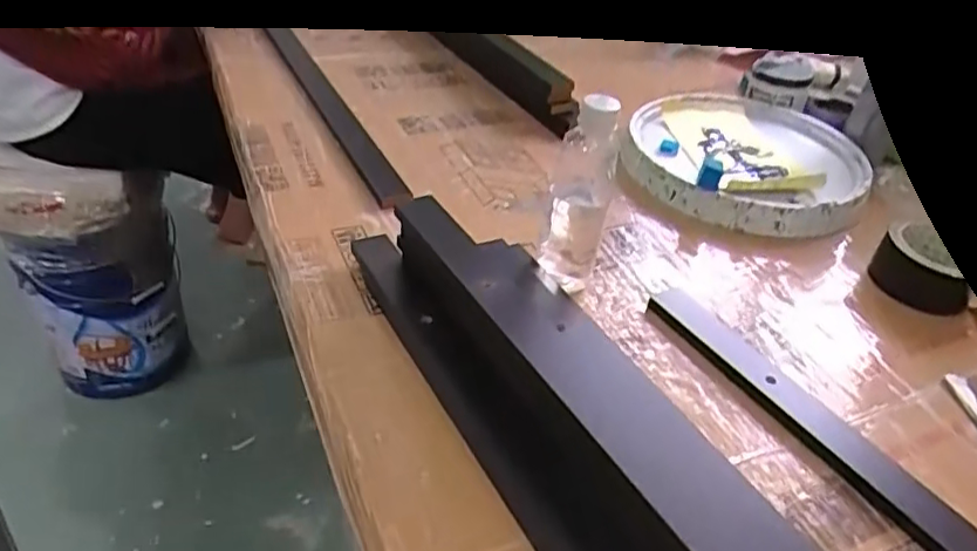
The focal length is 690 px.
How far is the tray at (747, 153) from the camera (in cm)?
84.7
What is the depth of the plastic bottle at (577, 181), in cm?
58.2
